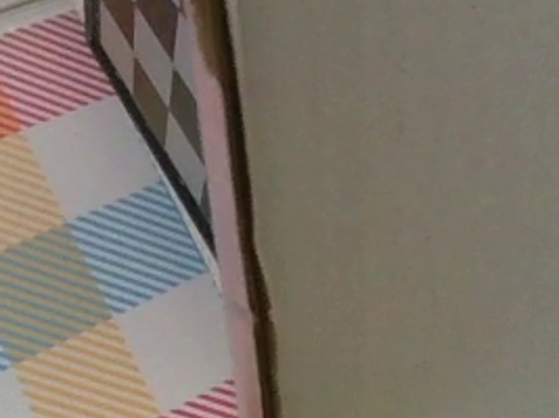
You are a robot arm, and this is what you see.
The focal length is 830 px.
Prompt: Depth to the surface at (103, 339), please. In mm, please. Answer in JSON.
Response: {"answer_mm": 659}

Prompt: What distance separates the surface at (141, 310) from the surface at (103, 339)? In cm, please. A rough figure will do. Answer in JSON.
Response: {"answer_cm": 4}

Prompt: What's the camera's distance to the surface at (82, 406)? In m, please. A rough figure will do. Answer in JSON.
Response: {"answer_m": 0.64}

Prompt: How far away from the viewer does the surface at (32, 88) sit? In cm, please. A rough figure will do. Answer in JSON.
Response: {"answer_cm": 69}

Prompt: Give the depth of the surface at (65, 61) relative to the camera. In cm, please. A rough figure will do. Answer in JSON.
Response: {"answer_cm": 71}

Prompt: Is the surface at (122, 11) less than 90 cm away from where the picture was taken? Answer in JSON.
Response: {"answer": true}

